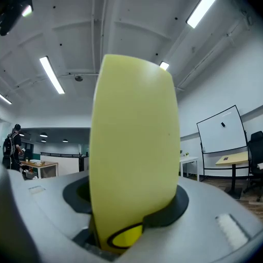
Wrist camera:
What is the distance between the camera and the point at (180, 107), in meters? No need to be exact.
Looks like 2.57 m.
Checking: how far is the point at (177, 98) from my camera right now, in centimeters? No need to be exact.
Roughly 264 cm from the viewpoint.
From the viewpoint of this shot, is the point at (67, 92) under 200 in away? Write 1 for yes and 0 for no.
1
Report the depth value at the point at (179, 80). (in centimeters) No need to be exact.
It's roughly 202 cm from the lens.
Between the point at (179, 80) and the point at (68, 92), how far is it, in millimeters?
Roughly 4133 mm in a straight line.
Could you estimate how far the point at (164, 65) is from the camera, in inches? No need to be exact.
Depth: 51 in.
